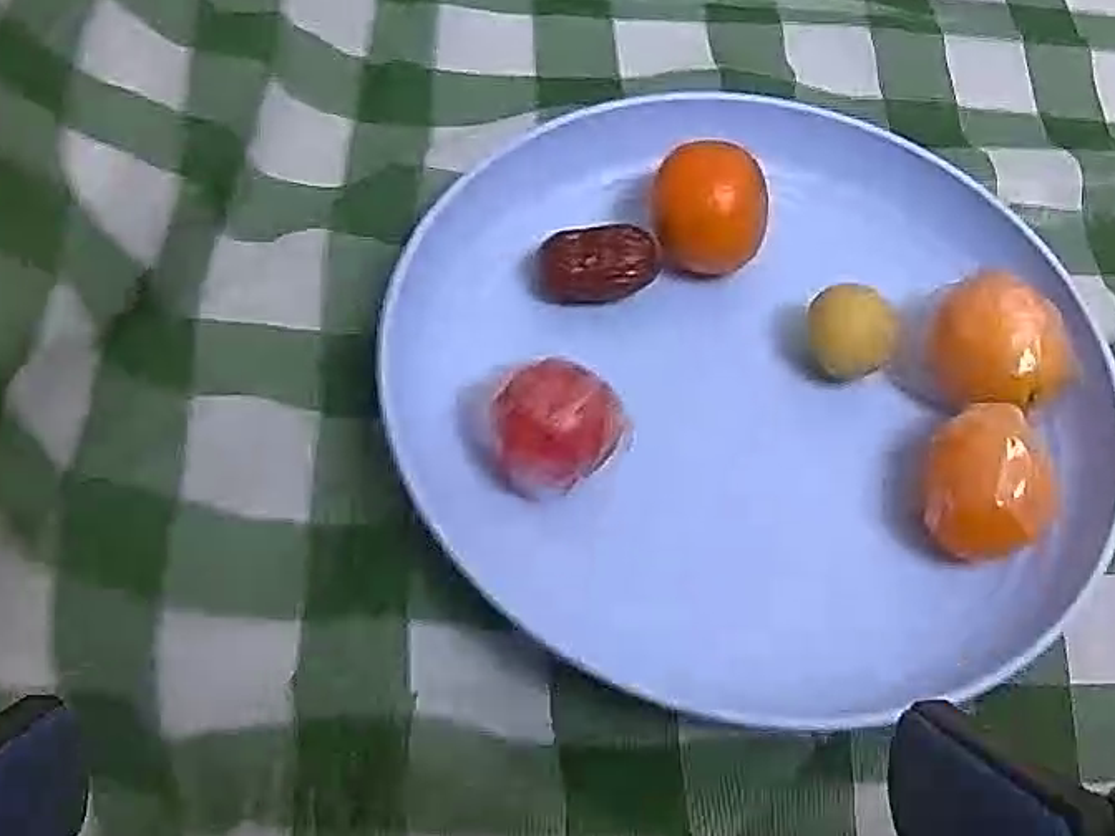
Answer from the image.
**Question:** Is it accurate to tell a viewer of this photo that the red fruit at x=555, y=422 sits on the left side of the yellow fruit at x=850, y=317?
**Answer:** yes

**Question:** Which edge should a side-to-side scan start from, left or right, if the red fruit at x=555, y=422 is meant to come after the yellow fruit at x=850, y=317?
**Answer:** right

